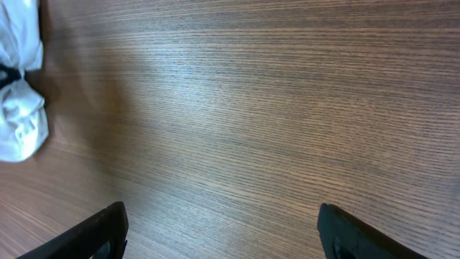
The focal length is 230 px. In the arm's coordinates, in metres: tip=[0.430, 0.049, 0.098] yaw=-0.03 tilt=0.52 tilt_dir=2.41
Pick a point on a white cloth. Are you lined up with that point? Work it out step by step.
White cloth: pixel (23, 115)
Spot straight below the gripper: (280, 158)
Error right in the image ~ -0.351 m
Error up in the image ~ 0.027 m
Image right, in the arm's axes = (cos(yaw), sin(yaw)) = (cos(-0.03), sin(-0.03)) = (1.000, -0.030)
Image up, in the arm's axes = (-sin(yaw), cos(yaw)) = (0.030, 1.000)
Move = error right * image right + error up * image up = -0.351 * (1.000, -0.030) + 0.027 * (0.030, 1.000) = (-0.350, 0.038) m
Target = tip + move = (0.430, 0.049) + (-0.350, 0.038) = (0.080, 0.087) m
Length of the move = sqrt((-0.350)**2 + 0.038**2) = 0.352 m
Lined up (within 0.02 m)? 0.352 >= 0.02, so no
